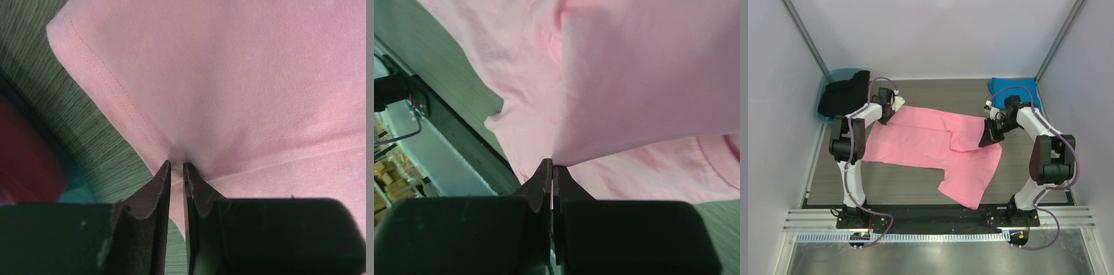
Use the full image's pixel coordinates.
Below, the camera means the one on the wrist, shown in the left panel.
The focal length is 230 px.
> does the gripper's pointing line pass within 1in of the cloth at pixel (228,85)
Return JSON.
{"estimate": false}
